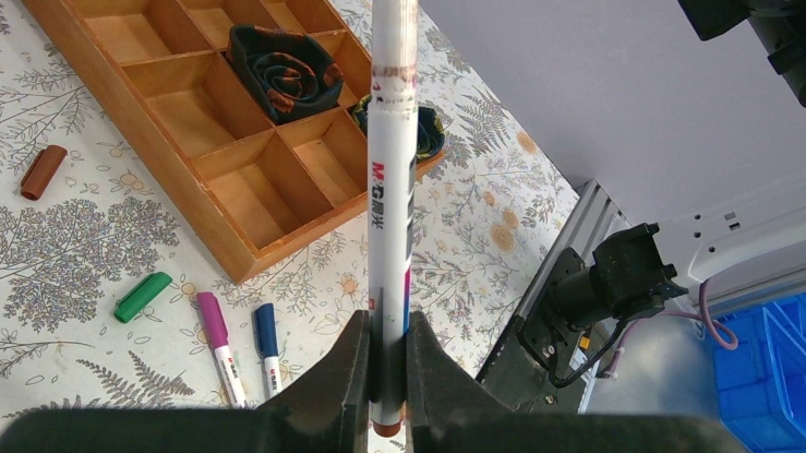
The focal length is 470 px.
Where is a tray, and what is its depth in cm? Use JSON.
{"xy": [261, 181], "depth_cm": 41.5}
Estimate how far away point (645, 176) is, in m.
0.758
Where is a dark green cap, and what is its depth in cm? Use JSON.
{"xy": [158, 279], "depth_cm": 32.4}
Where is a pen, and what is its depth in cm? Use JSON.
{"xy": [216, 330], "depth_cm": 33.1}
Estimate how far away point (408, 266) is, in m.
0.110
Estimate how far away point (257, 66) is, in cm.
40.1
